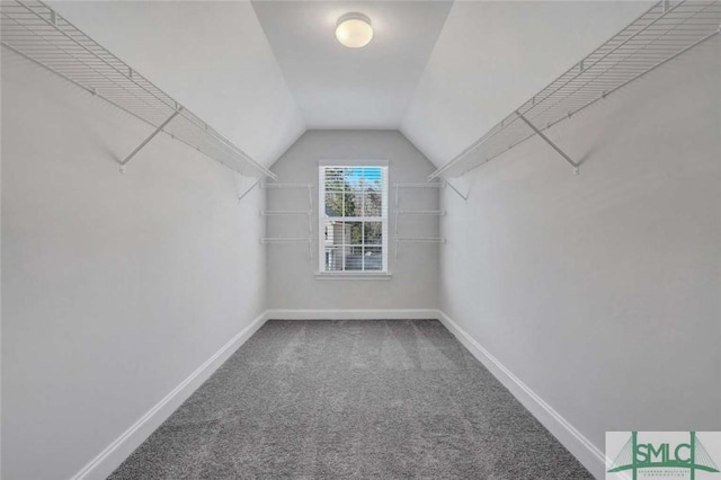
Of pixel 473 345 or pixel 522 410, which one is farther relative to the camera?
pixel 473 345

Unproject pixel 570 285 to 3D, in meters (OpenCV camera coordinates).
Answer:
(1.10, 0.24, 1.89)

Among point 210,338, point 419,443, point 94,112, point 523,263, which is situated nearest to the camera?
point 94,112

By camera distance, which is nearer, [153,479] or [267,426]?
[153,479]

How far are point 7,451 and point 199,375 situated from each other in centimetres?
151

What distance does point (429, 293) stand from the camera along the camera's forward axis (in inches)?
186

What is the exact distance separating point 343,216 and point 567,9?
11.7 ft

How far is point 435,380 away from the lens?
9.18ft

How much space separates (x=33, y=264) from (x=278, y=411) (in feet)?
5.15

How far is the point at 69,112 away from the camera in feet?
4.89

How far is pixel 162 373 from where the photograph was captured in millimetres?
2205

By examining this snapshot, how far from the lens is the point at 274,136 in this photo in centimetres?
380

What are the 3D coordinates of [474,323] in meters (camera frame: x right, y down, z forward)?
(1.08, 0.79, 3.39)

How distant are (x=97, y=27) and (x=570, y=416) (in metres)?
2.83

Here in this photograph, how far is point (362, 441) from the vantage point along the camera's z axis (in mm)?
1991

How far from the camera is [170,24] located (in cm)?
171

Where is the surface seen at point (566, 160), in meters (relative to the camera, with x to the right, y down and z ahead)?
(1.09, -0.42, 1.91)

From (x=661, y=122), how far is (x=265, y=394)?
266cm

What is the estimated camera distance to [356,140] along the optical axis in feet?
15.3

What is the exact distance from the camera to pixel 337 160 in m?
4.66

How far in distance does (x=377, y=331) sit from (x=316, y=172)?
7.06ft

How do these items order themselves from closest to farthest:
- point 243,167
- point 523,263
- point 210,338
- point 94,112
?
point 94,112 < point 523,263 < point 210,338 < point 243,167

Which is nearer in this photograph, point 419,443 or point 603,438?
point 603,438
